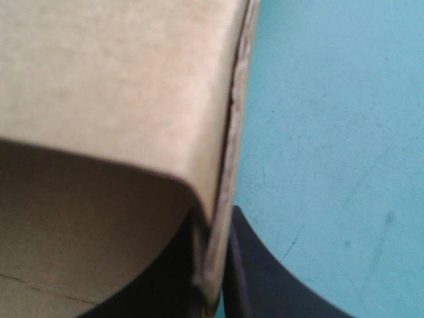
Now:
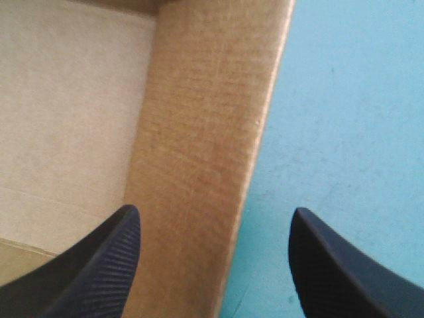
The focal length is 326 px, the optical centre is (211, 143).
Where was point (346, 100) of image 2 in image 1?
[400, 82]
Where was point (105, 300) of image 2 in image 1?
on the gripper
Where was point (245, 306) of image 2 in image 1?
[299, 245]
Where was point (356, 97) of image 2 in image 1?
[408, 81]
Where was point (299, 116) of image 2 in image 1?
[358, 90]
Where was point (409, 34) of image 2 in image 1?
out of view
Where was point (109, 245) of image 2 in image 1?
on the gripper
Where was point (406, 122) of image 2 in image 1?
out of view
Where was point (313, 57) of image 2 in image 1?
[370, 47]
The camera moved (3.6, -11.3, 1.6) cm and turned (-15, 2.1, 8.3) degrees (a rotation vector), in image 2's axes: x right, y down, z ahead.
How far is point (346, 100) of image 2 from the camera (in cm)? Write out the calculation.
Match in image 1: (400, 82)
Lens distortion: small
With the camera's turn undone = (400, 82) rotated by (15, -2.1, -8.3) degrees = (384, -40)
Shift in y = -40 - 100 = -140 px
Pixels from centre = -40 - 143 = -183 px
Depth = (focal length × move down - pixels from centre × move ahead) / shift = (326 × (-11.3) - (-183) × 1.6) / (-140) = (-3683.8 - (-292.8)) / (-140) = -3391 / (-140) = 24.2 cm
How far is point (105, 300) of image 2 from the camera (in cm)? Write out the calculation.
Match in image 1: it moves with the camera, so can't triangulate
Depth by eye ≈ 8.8 cm
